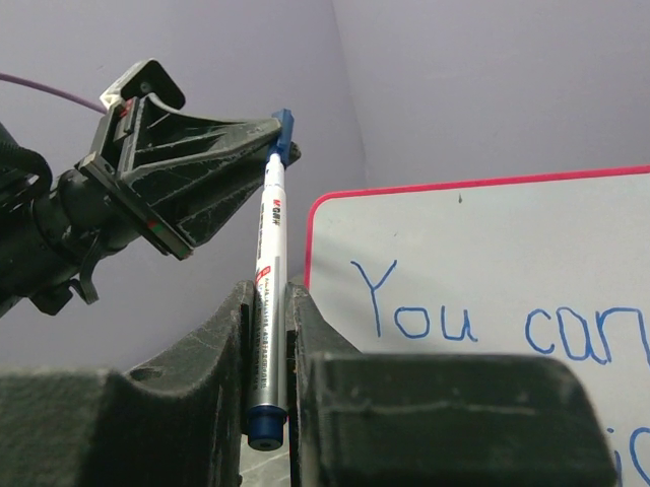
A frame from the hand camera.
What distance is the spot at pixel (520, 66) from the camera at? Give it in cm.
62.7 centimeters
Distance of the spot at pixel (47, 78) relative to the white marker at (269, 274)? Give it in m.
0.622 meters
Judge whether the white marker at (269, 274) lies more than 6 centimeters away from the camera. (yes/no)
yes
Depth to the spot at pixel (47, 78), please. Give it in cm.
58.0 centimeters
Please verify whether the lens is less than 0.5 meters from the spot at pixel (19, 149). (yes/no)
yes
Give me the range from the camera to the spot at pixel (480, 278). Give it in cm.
36.1 centimeters
